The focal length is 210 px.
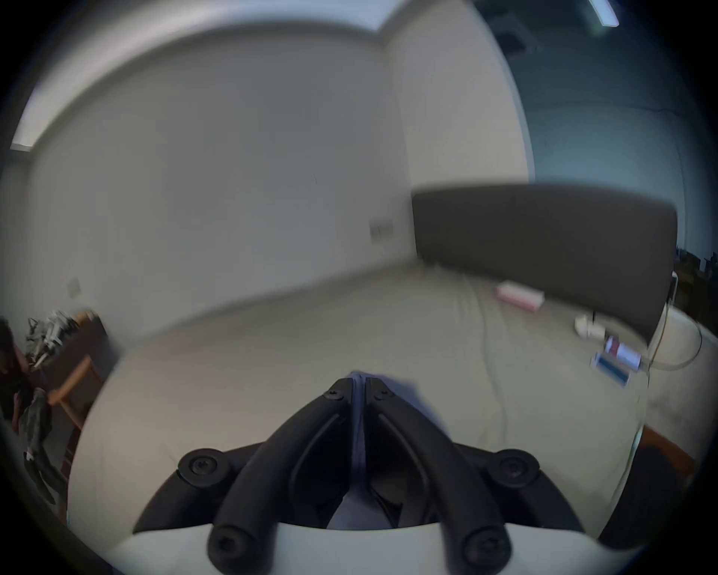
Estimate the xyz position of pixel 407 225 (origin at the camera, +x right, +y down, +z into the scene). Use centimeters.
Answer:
(33.5, -43.7, 140.1)

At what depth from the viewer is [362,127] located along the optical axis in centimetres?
107.9

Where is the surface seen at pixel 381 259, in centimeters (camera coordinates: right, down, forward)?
(15.0, -19.1, 139.0)

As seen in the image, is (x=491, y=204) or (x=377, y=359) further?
(x=491, y=204)

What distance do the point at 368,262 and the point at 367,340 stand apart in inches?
29.88

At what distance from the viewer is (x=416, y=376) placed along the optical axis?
1.620ft

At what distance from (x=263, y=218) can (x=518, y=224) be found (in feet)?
4.06

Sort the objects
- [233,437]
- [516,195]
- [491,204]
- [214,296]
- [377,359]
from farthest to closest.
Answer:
[214,296]
[491,204]
[516,195]
[377,359]
[233,437]

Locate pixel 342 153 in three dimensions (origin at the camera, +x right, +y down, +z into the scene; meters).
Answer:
(-0.100, -0.792, 1.086)

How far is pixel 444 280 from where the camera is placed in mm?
1044

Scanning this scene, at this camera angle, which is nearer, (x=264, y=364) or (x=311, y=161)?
(x=264, y=364)

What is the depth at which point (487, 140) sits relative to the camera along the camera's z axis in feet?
2.46

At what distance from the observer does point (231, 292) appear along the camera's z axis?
1045 millimetres

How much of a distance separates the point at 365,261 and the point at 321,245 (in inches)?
11.98

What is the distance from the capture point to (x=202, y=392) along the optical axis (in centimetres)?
47.6

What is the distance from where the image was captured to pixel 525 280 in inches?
30.47

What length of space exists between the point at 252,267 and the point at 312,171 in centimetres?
63.0

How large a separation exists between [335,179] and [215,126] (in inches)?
30.43

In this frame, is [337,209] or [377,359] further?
[337,209]

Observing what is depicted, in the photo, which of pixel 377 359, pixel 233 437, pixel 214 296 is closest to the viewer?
pixel 233 437

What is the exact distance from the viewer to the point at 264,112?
0.83 meters

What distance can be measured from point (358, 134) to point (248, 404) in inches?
56.10

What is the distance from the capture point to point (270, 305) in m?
1.03
